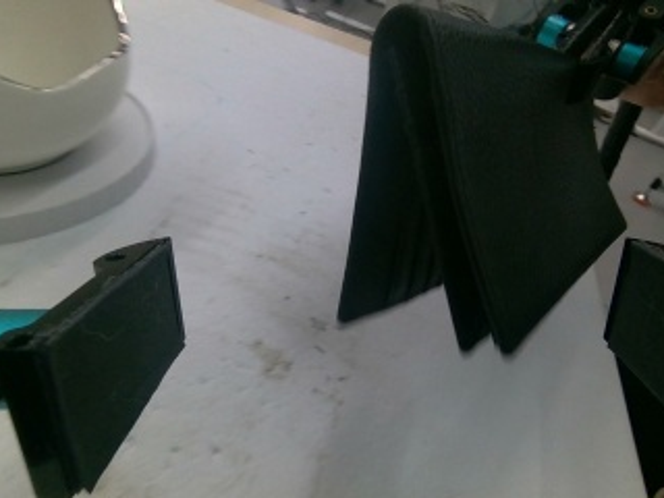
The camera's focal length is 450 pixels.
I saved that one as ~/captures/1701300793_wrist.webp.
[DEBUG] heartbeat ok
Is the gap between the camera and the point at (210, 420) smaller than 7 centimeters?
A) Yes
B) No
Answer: B)
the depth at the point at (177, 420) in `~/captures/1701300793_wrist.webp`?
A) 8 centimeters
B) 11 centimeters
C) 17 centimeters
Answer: C)
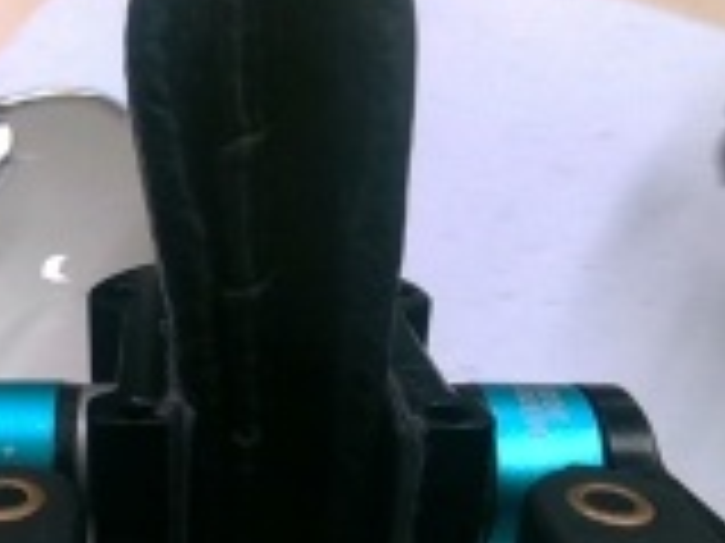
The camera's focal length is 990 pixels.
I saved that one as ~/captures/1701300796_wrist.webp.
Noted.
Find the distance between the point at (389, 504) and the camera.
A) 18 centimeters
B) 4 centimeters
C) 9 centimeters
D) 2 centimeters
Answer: C)
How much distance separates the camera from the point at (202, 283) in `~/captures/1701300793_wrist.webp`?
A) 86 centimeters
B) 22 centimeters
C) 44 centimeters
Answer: B)
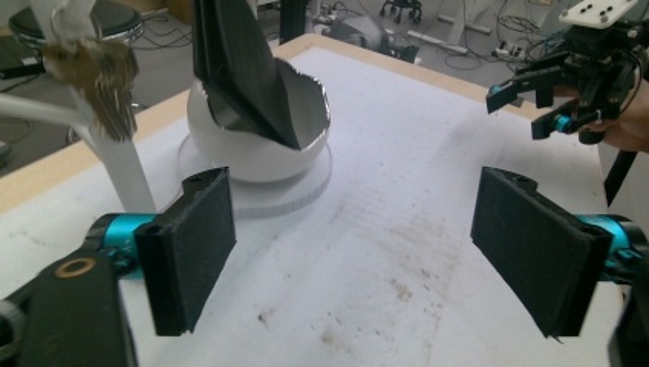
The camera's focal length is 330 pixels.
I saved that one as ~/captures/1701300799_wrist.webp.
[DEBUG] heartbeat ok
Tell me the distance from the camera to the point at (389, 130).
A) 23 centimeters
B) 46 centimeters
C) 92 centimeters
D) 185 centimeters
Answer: B)
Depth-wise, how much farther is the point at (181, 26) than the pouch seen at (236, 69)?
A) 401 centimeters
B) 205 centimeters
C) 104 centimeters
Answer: B)
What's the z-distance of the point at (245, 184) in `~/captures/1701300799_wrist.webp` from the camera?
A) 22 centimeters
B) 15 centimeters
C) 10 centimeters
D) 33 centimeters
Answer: D)
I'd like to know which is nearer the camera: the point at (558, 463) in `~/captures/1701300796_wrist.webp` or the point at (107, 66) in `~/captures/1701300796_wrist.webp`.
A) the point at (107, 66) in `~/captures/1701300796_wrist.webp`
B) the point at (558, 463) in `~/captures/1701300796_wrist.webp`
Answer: B)
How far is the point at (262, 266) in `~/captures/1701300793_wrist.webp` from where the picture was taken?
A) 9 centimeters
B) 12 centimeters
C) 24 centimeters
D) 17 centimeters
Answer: C)
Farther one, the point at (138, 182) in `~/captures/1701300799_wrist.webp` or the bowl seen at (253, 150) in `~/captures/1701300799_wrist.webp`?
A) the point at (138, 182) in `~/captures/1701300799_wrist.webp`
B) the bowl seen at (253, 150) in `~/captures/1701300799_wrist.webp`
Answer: B)
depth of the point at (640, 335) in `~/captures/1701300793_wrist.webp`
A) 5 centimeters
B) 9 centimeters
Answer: B)
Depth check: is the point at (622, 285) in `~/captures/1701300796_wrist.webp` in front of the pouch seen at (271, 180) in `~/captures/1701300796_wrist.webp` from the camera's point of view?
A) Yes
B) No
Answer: B)
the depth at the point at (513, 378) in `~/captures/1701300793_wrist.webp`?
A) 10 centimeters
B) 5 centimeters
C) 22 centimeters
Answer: C)
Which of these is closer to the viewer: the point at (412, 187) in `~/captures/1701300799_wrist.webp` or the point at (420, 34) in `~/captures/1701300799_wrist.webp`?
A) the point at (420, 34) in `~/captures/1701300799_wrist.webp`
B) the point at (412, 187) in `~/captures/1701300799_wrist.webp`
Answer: B)
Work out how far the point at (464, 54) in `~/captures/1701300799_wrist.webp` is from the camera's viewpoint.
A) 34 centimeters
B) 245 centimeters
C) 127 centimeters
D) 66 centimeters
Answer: B)
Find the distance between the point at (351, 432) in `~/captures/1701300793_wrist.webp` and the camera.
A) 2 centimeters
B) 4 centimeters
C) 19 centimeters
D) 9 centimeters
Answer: C)
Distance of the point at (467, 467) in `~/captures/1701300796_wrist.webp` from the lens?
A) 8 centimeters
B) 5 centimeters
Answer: A)
